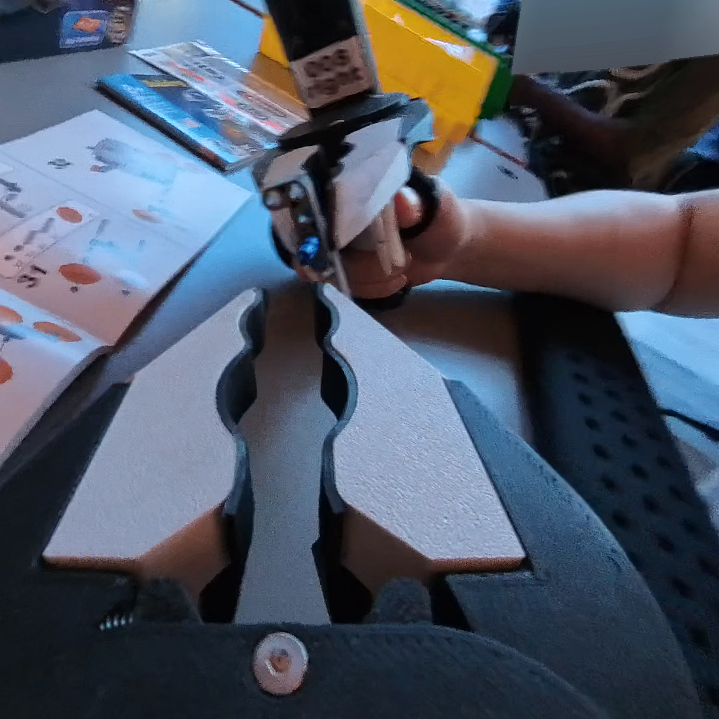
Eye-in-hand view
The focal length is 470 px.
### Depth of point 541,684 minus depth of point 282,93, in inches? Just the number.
-17.8

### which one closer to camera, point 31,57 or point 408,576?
point 408,576

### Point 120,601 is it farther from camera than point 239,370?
No.

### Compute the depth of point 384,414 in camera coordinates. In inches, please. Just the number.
3.5

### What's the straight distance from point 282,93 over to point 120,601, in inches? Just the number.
22.0

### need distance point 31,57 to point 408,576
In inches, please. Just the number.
16.7

